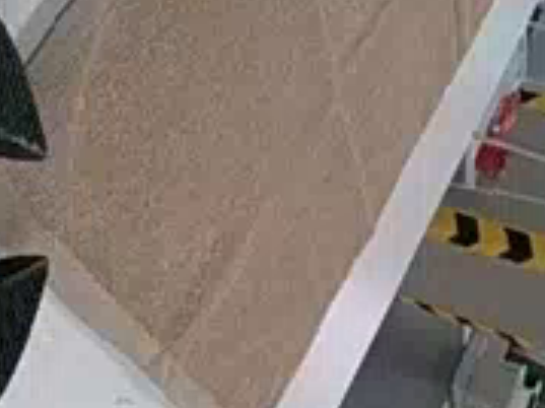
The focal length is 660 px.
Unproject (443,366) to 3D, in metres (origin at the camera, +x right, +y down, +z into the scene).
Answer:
(1.481, 1.416, 5.742)

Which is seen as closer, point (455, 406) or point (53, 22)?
point (53, 22)

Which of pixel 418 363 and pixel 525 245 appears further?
pixel 418 363

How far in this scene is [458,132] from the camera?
27.01 inches

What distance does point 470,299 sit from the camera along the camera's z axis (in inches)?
107.32

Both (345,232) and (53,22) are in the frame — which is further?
(345,232)

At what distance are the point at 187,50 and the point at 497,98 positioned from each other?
7.164 feet

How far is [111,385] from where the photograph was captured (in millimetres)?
325

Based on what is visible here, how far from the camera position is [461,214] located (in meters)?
2.382

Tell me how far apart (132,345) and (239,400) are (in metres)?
0.133

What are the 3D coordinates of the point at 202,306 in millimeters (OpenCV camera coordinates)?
(-38, 55, 358)

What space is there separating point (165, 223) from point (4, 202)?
8.8 cm

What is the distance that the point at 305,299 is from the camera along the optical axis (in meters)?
0.469

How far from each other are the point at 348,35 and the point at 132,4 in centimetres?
18.7

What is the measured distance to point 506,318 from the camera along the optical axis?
106.20 inches

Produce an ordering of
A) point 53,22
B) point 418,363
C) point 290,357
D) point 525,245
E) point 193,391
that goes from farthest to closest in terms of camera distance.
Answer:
point 418,363 → point 525,245 → point 290,357 → point 193,391 → point 53,22

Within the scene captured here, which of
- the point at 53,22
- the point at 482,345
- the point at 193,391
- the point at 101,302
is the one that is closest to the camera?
the point at 53,22

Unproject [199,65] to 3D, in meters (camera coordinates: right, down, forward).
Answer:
(-0.033, -0.063, 0.302)

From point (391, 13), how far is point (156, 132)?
9.22 inches

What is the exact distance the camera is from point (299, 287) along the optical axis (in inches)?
17.86

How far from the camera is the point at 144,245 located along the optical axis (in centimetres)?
30.3

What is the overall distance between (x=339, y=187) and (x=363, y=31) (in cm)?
10.6

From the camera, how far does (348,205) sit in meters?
0.487
